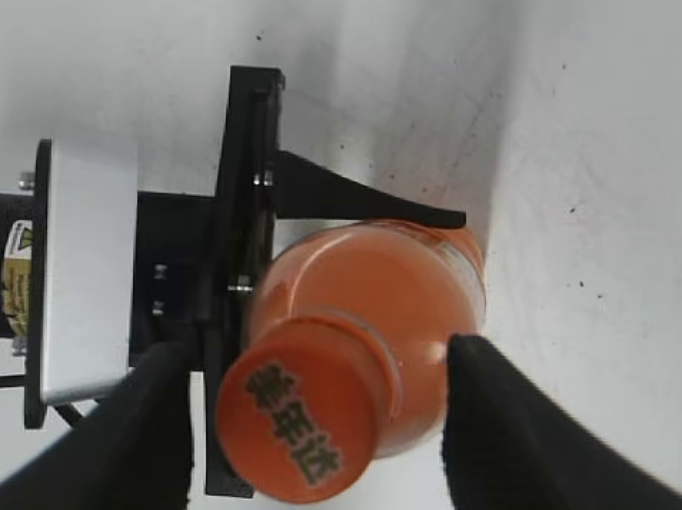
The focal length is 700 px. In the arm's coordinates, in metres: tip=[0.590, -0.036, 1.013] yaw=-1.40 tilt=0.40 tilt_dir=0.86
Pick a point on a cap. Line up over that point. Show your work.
Cap: at (306, 423)
Where the gripper would land: (319, 394)
Error right in the picture ≈ -0.001 m
Error up in the picture ≈ -0.002 m
Picture right, in the arm's axes = (cos(yaw), sin(yaw)) = (cos(-1.40), sin(-1.40)) = (0.170, -0.985)
Picture up, in the arm's axes = (-sin(yaw), cos(yaw)) = (0.985, 0.170)
Move = error right · picture right + error up · picture up = -0.001 · (0.170, -0.985) + (-0.002) · (0.985, 0.170) = (-0.002, 0.001) m
Goal = tip + move = (0.590, -0.036) + (-0.002, 0.001) = (0.588, -0.035) m
Length of the move = √((-0.002)² + 0.001²) = 0.002 m
Lined up already (within 0.02 m)? 0.002 < 0.02, so yes
